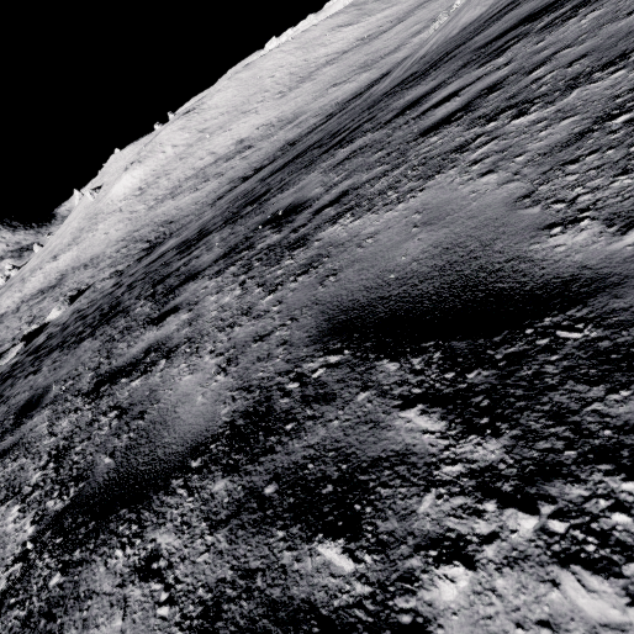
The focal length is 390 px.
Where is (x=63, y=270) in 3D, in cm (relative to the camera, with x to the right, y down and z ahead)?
(-3350, -616, 5536)

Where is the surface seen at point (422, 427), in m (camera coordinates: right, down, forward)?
(0.30, 0.32, 1.11)

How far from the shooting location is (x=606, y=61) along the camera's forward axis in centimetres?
236

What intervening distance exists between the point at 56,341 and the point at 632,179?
46.2 feet

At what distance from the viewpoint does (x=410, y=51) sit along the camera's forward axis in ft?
109

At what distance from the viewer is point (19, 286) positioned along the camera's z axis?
229ft

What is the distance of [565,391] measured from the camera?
0.91 m

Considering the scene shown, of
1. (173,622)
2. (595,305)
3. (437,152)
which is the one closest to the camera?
(595,305)

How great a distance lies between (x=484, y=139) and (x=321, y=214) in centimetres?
170

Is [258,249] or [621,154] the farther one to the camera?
[258,249]

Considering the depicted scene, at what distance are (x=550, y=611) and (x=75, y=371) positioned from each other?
5.89 metres

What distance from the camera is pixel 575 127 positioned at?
1930 millimetres

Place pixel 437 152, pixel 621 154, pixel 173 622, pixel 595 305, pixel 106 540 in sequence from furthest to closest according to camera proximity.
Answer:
pixel 437 152 > pixel 106 540 > pixel 621 154 > pixel 173 622 > pixel 595 305

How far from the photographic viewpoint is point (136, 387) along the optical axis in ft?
10.3

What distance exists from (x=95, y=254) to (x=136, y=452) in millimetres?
54122

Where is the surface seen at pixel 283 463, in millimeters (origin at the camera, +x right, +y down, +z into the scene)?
(-112, 502, 1371)

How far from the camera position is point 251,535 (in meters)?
1.21

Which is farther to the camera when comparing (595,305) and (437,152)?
(437,152)

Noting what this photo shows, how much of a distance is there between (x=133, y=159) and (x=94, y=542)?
88150 millimetres

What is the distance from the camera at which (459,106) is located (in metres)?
3.84

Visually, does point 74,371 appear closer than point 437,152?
No

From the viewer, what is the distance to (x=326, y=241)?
310 cm

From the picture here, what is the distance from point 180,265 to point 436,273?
22.2ft
